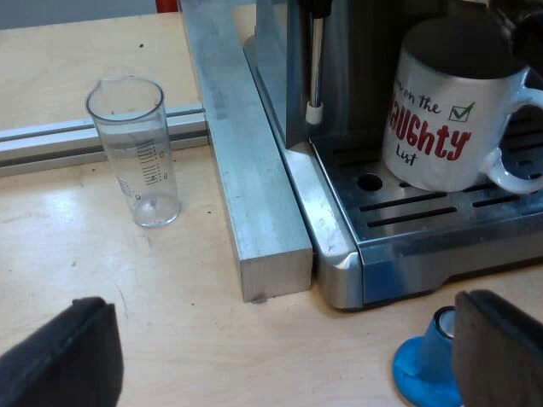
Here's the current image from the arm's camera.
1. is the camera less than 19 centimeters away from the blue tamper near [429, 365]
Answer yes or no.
No
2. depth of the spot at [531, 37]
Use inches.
10.1 inches
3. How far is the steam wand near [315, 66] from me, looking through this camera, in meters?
0.364 meters
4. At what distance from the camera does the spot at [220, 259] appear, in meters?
0.405 meters
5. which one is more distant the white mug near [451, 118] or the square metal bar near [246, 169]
The square metal bar
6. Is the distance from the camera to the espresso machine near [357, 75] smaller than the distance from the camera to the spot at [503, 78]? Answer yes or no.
No
